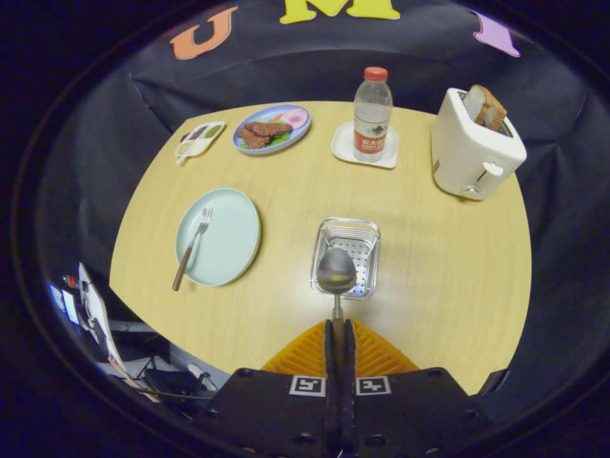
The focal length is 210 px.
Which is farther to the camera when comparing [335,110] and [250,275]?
[335,110]

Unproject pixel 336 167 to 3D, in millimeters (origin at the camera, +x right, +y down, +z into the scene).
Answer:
(59, -140, 388)

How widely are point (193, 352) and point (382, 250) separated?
1.558 ft

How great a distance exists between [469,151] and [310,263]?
0.319 meters

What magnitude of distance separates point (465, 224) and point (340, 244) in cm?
24.0

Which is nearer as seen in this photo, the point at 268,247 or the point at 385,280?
the point at 385,280

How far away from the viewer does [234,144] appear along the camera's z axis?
0.439 m

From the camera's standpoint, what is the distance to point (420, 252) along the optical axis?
0.297m

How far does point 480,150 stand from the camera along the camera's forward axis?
17.7cm

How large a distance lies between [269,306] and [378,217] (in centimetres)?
25.6

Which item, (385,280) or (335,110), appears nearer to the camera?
(385,280)

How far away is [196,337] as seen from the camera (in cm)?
32.9

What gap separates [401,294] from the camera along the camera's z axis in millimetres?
281

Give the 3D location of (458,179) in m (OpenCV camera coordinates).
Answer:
(0.247, -0.099, 0.258)

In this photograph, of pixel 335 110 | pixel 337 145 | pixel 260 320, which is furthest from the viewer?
pixel 335 110

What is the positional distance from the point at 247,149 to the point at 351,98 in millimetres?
409

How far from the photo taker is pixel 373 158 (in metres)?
0.357

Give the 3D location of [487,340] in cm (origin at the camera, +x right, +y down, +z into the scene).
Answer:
(32.0, 24.2, 20.1)

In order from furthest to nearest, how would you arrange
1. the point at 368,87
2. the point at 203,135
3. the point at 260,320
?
1. the point at 203,135
2. the point at 260,320
3. the point at 368,87

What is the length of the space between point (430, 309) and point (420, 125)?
47.6 centimetres

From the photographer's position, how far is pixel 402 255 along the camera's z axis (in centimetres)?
30.2

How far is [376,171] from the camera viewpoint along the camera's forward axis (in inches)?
14.41

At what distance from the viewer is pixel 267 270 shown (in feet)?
1.134
